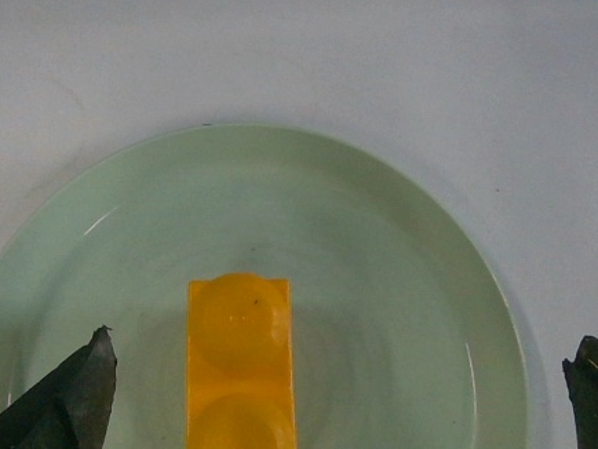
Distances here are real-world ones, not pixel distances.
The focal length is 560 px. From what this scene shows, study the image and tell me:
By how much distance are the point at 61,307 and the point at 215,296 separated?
7.7cm

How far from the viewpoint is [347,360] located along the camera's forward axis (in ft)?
0.625

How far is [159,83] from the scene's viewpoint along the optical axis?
0.767ft

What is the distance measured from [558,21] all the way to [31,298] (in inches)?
10.11

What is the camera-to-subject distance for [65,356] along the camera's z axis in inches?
7.23

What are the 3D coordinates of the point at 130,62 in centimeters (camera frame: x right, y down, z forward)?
(-7.2, -6.9, 23.7)

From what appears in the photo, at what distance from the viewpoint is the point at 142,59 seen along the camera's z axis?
0.238 metres

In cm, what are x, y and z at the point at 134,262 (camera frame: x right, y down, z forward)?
(-5.9, 1.4, 19.7)

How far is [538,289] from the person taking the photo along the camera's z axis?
21.1 centimetres

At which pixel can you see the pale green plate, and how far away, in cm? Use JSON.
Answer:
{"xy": [415, 256], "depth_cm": 20.0}

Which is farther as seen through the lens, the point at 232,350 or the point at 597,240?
the point at 597,240

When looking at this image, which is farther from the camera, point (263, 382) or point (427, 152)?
point (427, 152)

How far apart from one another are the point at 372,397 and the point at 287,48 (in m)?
0.151

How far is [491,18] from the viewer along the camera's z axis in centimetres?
26.2

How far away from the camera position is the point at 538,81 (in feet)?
0.820

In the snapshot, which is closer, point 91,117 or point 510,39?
point 91,117

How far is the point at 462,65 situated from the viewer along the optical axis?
0.820 ft

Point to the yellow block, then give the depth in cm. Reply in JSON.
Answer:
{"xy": [239, 395], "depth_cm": 13.5}

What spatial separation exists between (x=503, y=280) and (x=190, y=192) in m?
0.123
